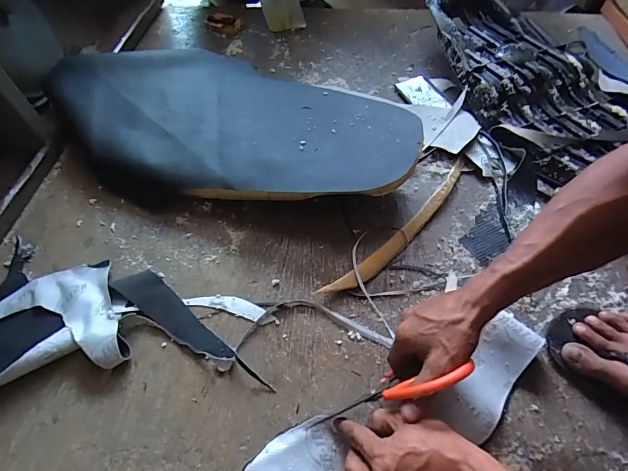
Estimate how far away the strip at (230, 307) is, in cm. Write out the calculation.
Endpoints: (183, 298), (260, 317)
True size ≈ 11.5 cm
Apparent size = √((260 − 183)² + (317 − 298)²) = 79 px
Focal length ≈ 360 px
Depth = focal length × true size ÷ apparent size = 360 × 11.5 ÷ 79 = 52.4 cm
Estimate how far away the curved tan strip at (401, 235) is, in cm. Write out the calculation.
Endpoints: (317, 295), (462, 160)
True size ≈ 31.6 cm
Apparent size = √((462 − 317)² + (295 − 160)²) = 198 px
Depth = focal length × true size ÷ apparent size = 360 × 31.6 ÷ 198 = 57.5 cm
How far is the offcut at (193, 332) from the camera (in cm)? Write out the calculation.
Endpoints: (109, 284), (274, 390)
True size ≈ 26.9 cm
Apparent size = √((274 − 109)² + (390 − 284)²) = 196 px
Depth = focal length × true size ÷ apparent size = 360 × 26.9 ÷ 196 = 49.4 cm
